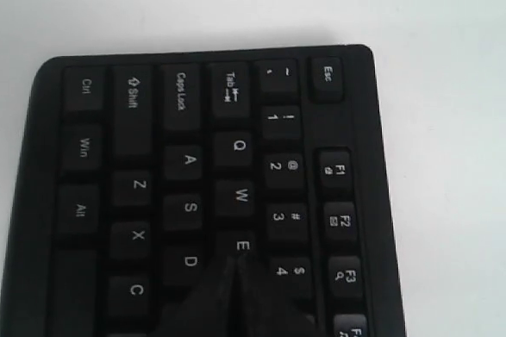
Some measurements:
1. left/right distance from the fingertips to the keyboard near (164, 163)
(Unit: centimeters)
Left 2.6 cm.
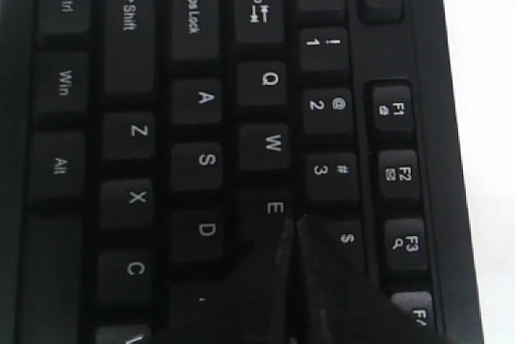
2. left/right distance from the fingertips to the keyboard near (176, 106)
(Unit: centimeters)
Left 3.3 cm.
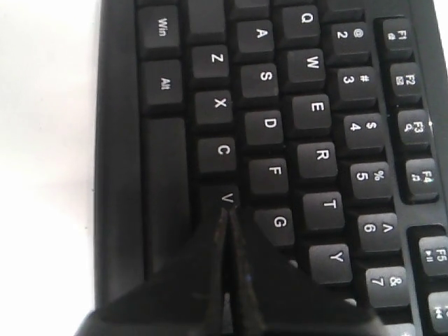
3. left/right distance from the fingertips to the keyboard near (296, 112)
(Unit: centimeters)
Right 2.7 cm.
